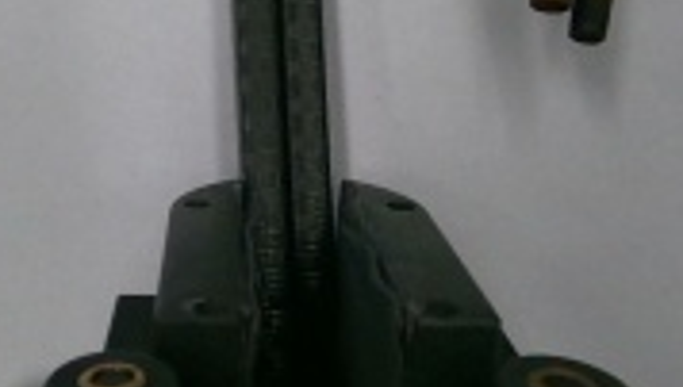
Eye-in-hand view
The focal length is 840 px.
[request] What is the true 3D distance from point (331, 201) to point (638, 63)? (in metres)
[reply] I'd say 0.051 m.
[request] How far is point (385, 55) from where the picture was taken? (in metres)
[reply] Its depth is about 0.115 m.
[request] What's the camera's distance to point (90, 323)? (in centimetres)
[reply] Approximately 10.7 cm.
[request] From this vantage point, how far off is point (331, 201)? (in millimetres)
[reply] 93 mm.
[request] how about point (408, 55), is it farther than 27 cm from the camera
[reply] Nope
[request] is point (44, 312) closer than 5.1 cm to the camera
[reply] Nope
